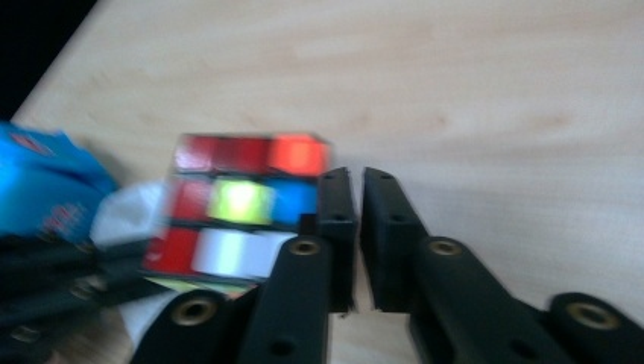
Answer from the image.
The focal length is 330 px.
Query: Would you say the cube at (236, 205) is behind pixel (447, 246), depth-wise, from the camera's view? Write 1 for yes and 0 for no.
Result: 1
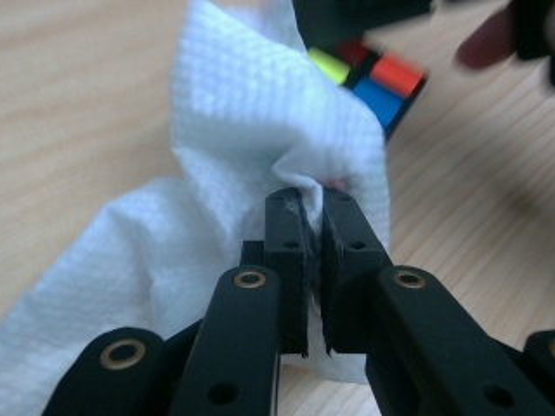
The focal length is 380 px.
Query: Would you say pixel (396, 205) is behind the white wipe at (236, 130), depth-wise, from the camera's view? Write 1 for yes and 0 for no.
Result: 1
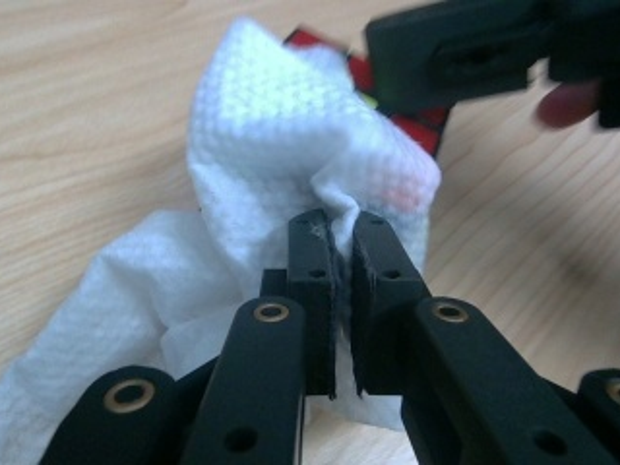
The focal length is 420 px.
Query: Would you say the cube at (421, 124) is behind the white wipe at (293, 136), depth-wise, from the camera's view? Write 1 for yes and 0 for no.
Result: 1
